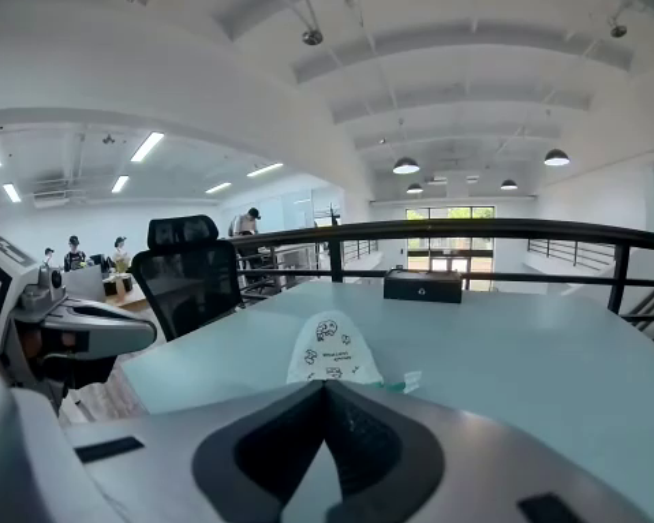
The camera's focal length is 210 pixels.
Estimate how far from the lens the pouch near (329, 347) is. Round it. Answer: 0.3 m
checking depth order, pixel (423, 130) or pixel (168, 337) nearer the camera? Answer: pixel (168, 337)
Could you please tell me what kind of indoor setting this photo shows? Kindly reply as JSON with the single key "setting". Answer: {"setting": "office"}
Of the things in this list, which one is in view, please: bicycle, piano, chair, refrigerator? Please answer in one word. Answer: Chair
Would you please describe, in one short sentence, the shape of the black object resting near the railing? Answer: It is a rectangular box shape.
In this picture, how far from the camera is pixel (258, 137)? Round it. Answer: 2.6 m
